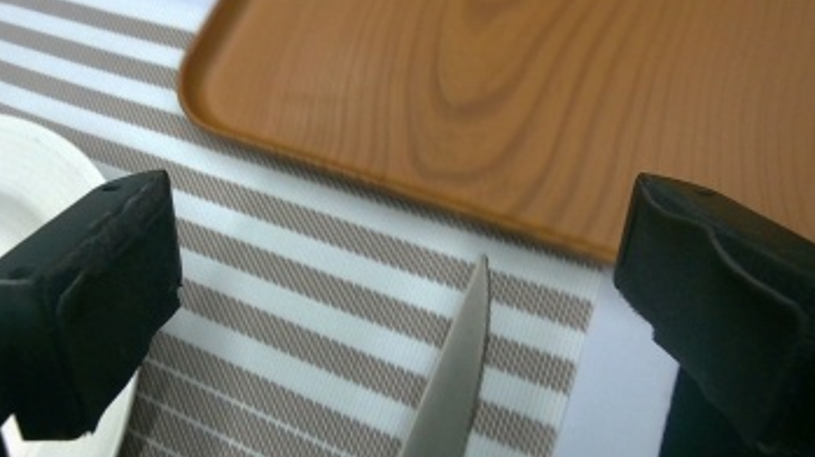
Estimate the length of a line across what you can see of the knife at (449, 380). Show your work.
True size ~ 1.7 cm
Edges: (432, 374), (479, 393)
Apparent size = sqrt((479 - 432)**2 + (393 - 374)**2) = 51 px
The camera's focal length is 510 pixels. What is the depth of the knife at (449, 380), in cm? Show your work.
Depth = focal length * true size / apparent size = 510 * 1.7 / 51 = 17.0 cm
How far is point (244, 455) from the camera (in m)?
0.183
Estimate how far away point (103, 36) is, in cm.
26.8
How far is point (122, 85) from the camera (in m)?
0.254
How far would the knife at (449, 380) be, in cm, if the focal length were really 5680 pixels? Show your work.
Depth = focal length * true size / apparent size = 5680 * 1.7 / 51 = 189.3 cm
